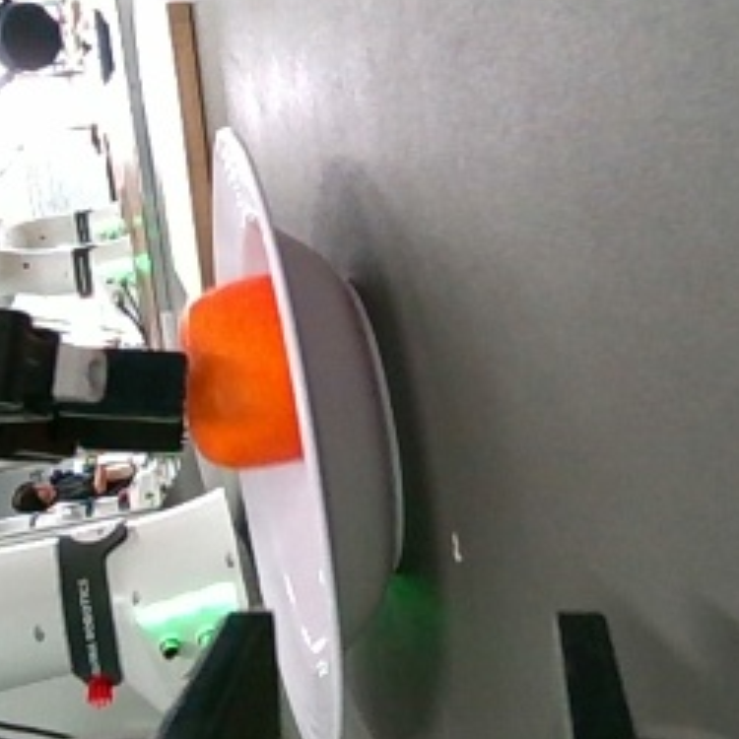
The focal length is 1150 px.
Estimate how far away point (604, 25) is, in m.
0.18
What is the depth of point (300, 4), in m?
0.41
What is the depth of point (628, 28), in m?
0.18
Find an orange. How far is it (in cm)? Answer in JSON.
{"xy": [237, 373], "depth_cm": 37.3}
